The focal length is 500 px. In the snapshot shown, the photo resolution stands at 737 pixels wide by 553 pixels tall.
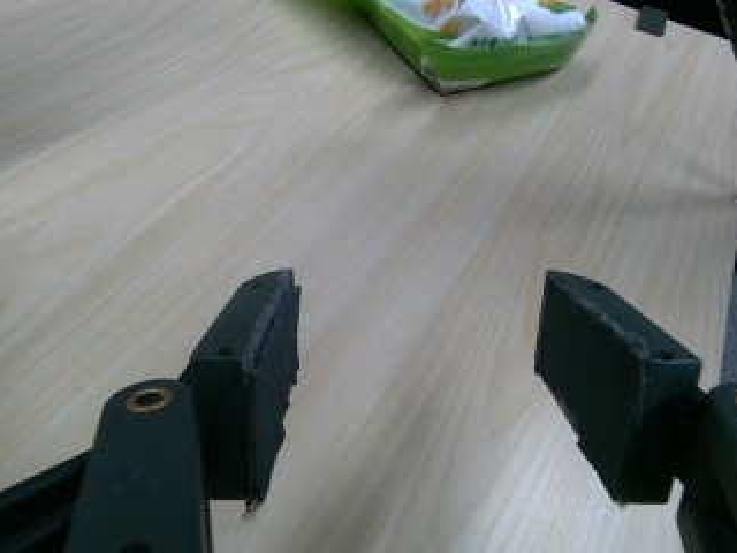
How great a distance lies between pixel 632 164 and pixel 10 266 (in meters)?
0.295

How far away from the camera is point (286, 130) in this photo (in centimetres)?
25.5

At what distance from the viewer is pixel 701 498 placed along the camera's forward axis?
67 mm

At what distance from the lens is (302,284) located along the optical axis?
0.649 feet

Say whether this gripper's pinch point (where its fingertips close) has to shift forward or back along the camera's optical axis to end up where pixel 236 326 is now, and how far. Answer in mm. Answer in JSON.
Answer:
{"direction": "back", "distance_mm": 32}

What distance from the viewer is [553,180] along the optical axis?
0.252 metres

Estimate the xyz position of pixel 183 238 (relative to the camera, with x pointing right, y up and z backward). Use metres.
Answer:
(-0.076, 0.016, -0.206)

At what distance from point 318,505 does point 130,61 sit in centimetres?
25.8

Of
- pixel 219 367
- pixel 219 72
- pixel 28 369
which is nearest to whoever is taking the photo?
pixel 219 367

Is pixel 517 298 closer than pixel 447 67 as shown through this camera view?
Yes

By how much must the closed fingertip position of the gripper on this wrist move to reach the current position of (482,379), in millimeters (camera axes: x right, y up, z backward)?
(30, -29, -67)

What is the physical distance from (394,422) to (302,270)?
0.234ft

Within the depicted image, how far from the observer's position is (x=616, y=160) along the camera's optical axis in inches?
10.59

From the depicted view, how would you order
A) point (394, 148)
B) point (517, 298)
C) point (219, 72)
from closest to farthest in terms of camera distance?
point (517, 298) < point (394, 148) < point (219, 72)

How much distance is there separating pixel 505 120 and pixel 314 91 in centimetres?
10.9

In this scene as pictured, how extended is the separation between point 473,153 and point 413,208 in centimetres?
5.6

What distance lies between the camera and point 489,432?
0.168 m

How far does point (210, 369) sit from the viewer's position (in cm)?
7.2

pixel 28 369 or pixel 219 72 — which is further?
pixel 219 72

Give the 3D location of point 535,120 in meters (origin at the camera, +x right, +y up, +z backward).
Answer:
(0.096, 0.089, -0.284)

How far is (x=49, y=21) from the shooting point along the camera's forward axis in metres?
0.295

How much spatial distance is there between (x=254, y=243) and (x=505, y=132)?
0.154 m

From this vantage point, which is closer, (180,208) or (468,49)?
(180,208)

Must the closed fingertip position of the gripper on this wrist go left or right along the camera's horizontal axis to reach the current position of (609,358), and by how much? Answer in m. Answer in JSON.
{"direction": "right", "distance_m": 0.028}

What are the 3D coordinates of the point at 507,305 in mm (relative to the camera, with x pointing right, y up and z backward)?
(56, -12, -201)

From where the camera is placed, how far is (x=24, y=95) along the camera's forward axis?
9.90 inches

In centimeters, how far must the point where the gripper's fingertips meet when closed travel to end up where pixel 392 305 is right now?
8.3
